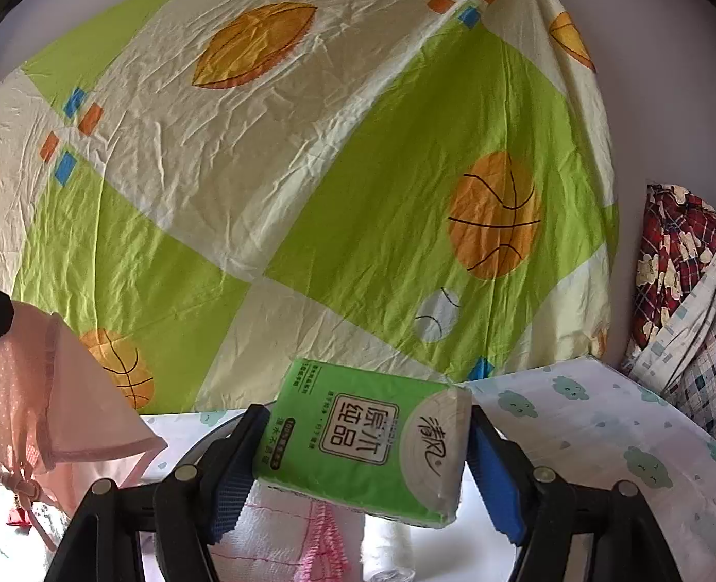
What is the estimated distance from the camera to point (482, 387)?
38.6 cm

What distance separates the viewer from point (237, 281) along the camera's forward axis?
34.1 centimetres

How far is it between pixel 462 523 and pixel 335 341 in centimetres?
26.0

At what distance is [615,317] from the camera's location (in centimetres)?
43.3

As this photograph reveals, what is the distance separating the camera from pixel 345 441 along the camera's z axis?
9.1 cm

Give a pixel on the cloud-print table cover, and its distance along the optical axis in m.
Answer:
[617,435], 0.231 m

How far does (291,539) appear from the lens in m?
0.163

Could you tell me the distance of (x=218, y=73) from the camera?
275 mm

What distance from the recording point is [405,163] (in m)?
0.346

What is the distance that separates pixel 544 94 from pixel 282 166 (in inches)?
14.42

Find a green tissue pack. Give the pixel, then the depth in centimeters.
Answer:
(360,451), 8.8 centimeters

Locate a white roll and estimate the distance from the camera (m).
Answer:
(388,554), 0.143 m

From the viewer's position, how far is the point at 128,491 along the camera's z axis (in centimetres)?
5.9

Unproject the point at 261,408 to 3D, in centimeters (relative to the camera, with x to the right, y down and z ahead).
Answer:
(-3.4, 4.0, 10.2)

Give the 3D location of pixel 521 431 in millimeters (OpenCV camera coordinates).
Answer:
(179, 149, 287)

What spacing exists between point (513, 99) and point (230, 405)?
0.570 metres

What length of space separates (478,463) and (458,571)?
143 millimetres

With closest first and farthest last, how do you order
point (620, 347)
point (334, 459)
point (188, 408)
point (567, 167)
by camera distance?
point (334, 459), point (567, 167), point (188, 408), point (620, 347)

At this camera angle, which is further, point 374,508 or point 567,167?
point 567,167

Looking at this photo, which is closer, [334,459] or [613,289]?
[334,459]
